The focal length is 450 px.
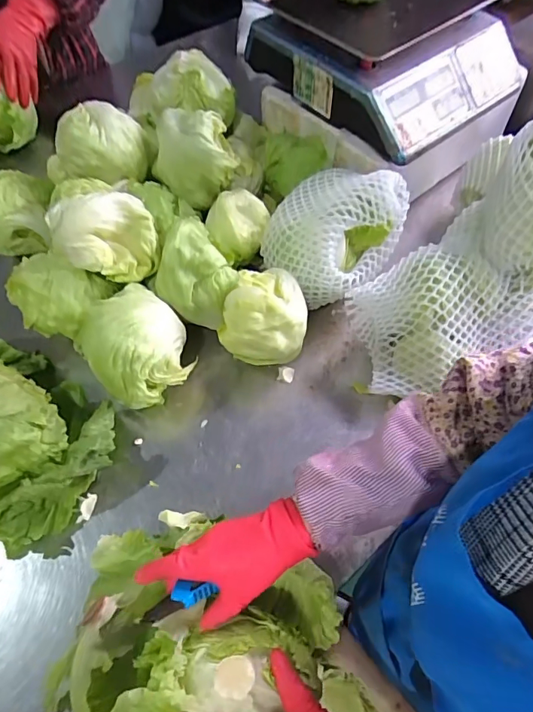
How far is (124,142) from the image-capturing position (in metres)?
0.680

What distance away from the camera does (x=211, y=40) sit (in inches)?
52.01

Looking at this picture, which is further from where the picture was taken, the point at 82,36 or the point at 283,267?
the point at 82,36

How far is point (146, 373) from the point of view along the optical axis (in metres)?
0.549

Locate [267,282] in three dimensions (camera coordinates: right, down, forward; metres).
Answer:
(0.004, -0.088, 0.609)

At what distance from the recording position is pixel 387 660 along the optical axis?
41.9 centimetres

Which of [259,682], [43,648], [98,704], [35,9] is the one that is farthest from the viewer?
[35,9]

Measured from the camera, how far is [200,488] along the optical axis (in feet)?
1.779

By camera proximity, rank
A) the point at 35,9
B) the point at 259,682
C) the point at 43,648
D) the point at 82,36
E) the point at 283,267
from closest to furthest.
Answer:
the point at 259,682 → the point at 43,648 → the point at 283,267 → the point at 35,9 → the point at 82,36

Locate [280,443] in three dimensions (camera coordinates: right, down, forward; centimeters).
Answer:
(2.0, 12.0, 57.5)

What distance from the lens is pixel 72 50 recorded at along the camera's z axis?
106.7 cm

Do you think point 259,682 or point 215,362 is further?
point 215,362

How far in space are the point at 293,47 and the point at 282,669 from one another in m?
0.831

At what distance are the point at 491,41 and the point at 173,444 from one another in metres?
0.872

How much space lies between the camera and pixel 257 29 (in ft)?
2.602

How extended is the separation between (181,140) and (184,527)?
513 millimetres

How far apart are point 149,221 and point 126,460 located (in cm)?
30.1

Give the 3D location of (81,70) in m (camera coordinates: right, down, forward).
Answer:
(-0.390, -0.594, 1.111)

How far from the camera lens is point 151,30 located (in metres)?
2.022

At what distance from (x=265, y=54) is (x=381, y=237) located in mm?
373

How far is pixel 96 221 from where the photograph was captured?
57.5cm

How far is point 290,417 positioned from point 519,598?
1.330 ft

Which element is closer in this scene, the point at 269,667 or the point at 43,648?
the point at 269,667
